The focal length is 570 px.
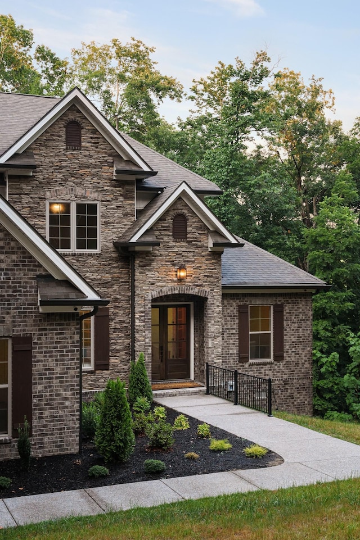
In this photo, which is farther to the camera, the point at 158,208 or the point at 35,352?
the point at 158,208

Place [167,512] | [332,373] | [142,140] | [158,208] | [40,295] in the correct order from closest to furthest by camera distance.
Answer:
[167,512] < [40,295] < [158,208] < [332,373] < [142,140]

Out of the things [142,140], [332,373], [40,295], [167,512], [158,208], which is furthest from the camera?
[142,140]

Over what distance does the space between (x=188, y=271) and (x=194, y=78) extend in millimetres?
19988

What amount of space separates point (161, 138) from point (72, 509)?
1042 inches

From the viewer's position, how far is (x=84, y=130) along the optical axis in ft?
54.0

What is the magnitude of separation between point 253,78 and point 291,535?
2356cm

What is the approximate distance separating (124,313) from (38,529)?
10175 mm

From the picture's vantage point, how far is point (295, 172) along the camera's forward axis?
1346 inches

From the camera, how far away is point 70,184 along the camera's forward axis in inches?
643

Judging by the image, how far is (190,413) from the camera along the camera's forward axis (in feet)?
46.4

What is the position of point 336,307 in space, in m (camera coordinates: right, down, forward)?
(5.73, 1.36, 21.02)

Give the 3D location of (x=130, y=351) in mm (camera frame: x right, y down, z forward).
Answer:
(-1465, 2401, 16906)

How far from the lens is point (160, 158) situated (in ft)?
65.9

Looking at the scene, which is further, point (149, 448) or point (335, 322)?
point (335, 322)

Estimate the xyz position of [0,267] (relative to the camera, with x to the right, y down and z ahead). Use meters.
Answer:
(-3.19, -0.04, 10.19)

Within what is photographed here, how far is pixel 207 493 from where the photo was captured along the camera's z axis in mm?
8328

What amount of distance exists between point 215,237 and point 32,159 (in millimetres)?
5640

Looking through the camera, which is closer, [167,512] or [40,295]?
[167,512]

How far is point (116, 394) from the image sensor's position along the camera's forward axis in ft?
33.6

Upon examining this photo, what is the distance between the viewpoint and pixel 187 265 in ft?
55.5

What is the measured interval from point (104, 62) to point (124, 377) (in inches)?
996

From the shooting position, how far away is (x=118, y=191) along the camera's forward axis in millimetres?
16875
